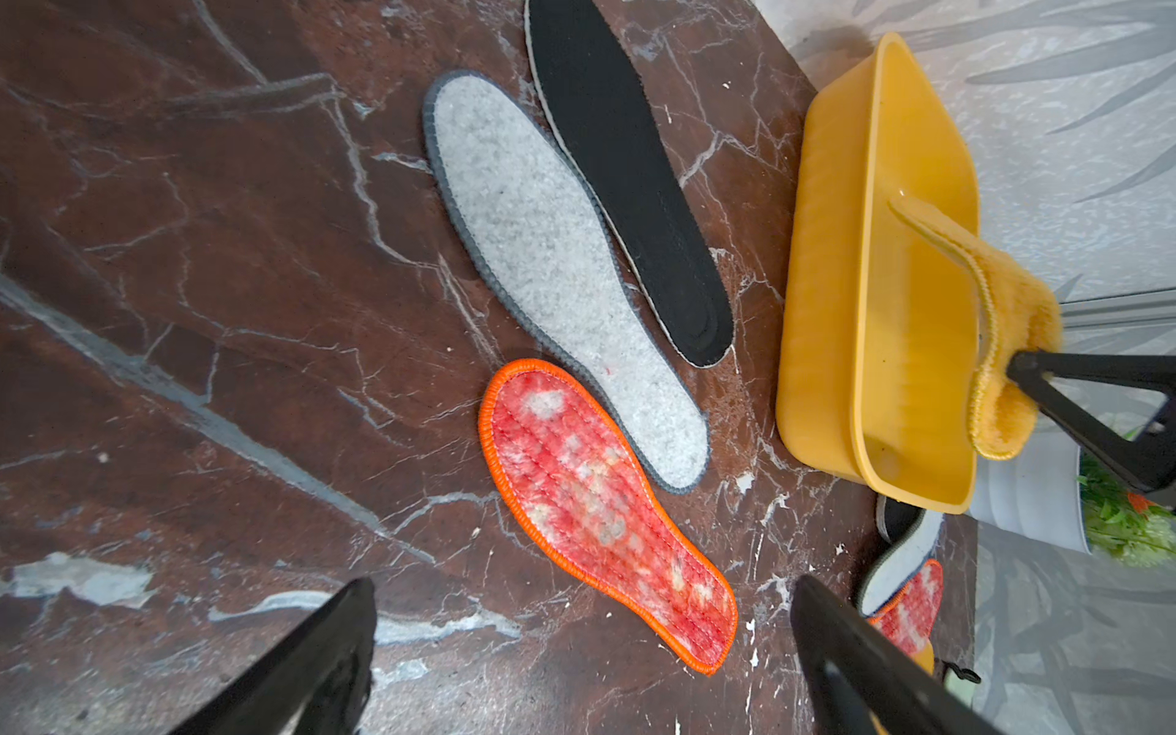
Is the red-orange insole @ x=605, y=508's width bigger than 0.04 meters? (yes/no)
Yes
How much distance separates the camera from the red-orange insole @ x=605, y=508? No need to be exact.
The depth is 0.23 meters.
